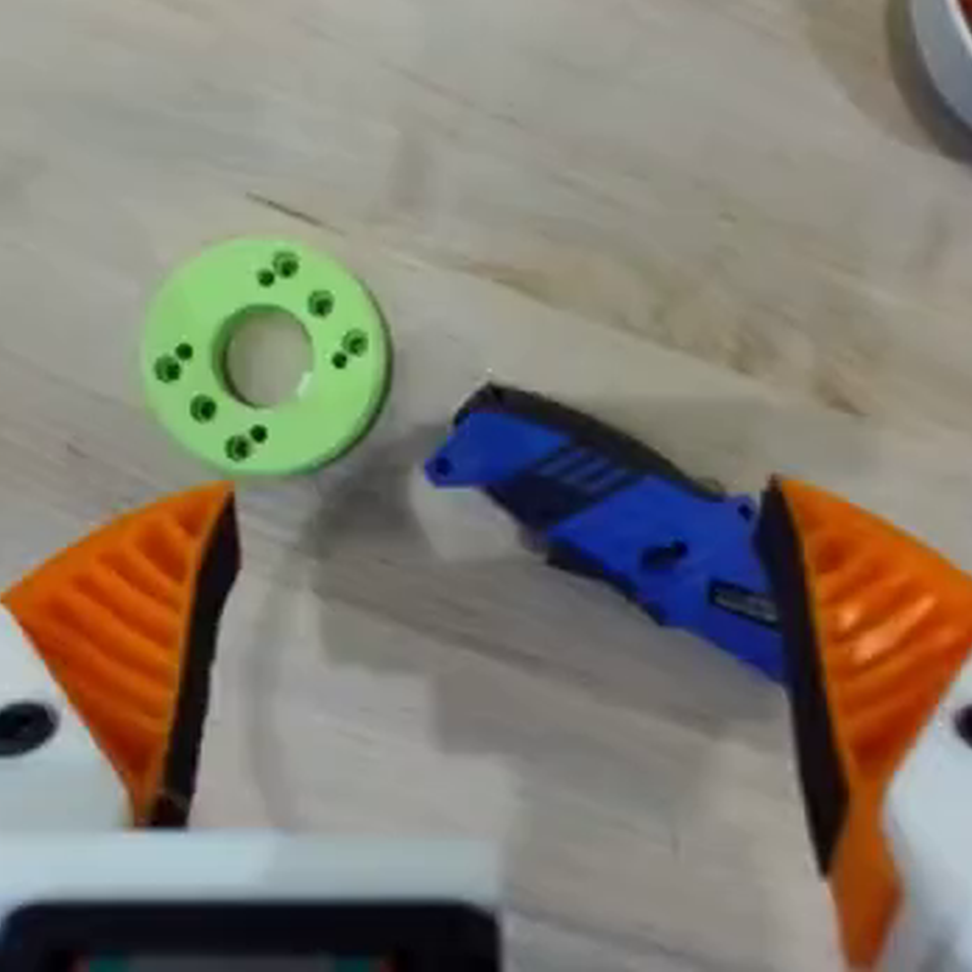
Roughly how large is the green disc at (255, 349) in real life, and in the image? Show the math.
Physical size ~ 8.9 cm
Edges: (178, 272), (350, 444)
Apparent size = sqrt((350 - 178)**2 + (444 - 272)**2) = 243 px
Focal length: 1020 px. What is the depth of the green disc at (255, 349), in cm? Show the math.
Distance = focal length * physical size / apparent size = 1020 * 8.9 / 243 = 37.4 cm
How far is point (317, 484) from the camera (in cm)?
39.4
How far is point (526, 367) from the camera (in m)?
0.399
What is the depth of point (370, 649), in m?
0.394
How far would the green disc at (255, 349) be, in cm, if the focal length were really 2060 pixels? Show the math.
Distance = focal length * physical size / apparent size = 2060 * 8.9 / 243 = 75.4 cm
